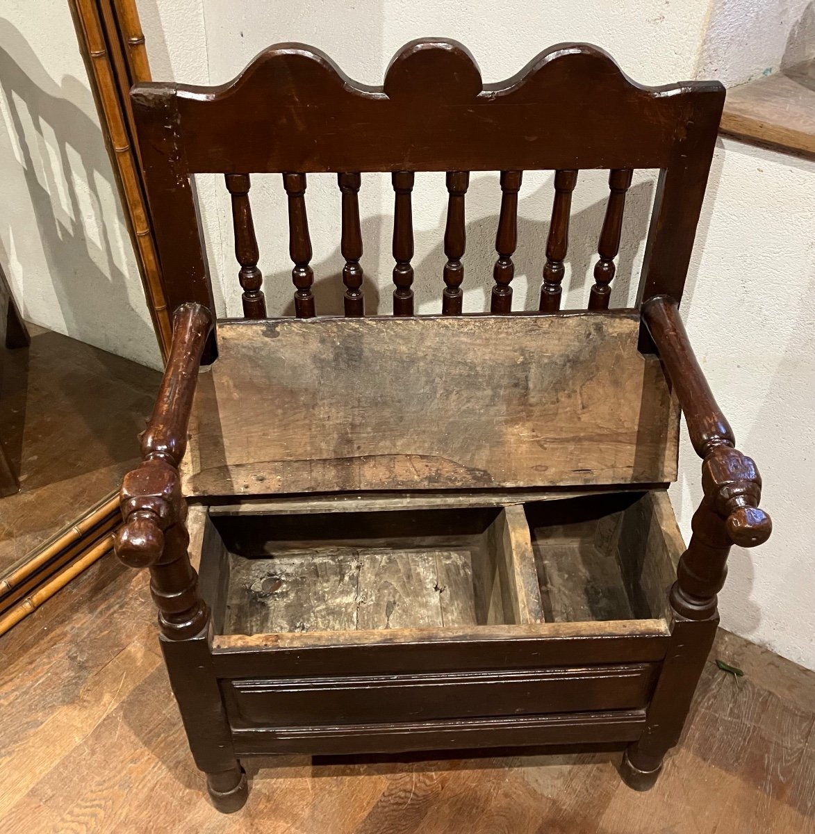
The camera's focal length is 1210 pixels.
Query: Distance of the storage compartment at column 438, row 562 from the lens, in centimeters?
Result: 192.9 cm
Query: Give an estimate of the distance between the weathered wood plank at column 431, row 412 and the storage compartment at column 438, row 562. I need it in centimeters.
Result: 29.5 cm
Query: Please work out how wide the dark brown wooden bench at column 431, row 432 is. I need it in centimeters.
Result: 80.3 cm
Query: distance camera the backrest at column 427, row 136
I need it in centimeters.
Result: 157.2 cm
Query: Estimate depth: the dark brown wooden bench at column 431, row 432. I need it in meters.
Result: 1.764 m
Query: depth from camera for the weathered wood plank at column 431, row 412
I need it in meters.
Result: 1.755 m
